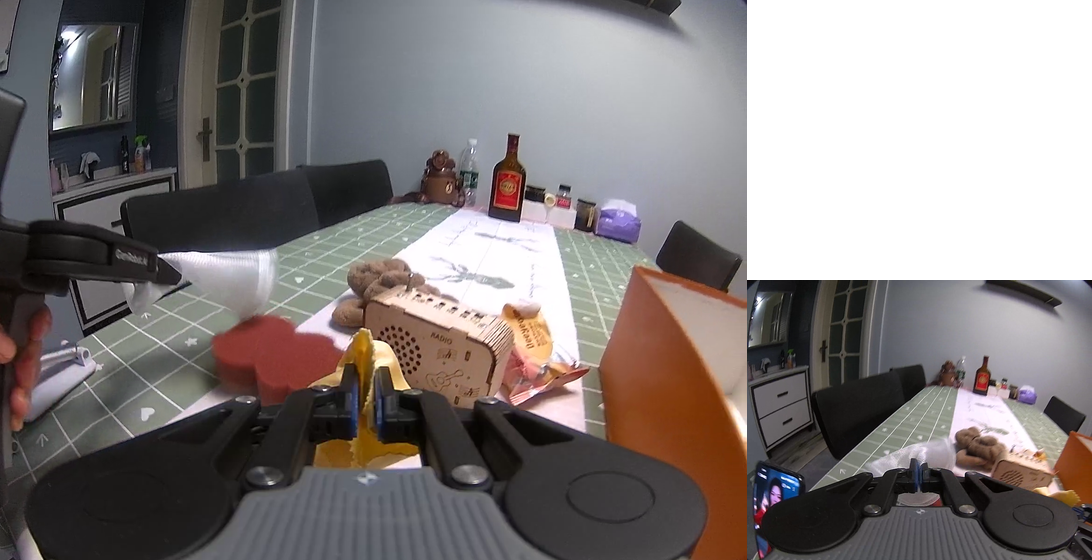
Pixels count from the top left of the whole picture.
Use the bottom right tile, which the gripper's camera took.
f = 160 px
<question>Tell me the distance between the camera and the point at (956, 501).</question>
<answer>It's roughly 6.4 cm from the lens.</answer>
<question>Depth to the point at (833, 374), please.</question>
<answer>146.3 cm from the camera.</answer>
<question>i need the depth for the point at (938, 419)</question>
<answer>Its depth is about 52.0 cm.</answer>
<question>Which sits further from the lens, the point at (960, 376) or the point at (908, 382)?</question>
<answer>That would be the point at (960, 376).</answer>
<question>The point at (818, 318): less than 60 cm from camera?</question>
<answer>Nope</answer>
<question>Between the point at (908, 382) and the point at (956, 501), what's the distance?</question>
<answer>72.4 cm</answer>
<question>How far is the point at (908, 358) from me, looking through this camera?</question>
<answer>Estimated at 111.4 cm.</answer>
